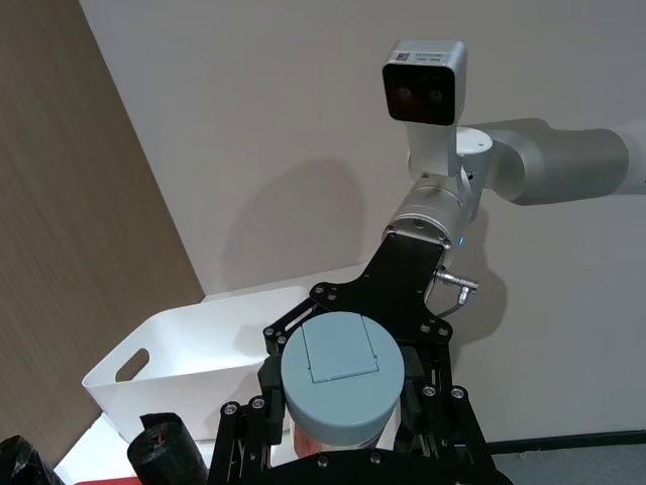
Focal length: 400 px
Camera distance of the point at column 84, row 403?
Answer:
63.0 cm
Camera distance of the point at column 353, row 468?
Answer:
12.9 cm
Camera distance of the point at column 158, row 28?
Answer:
76.2 cm
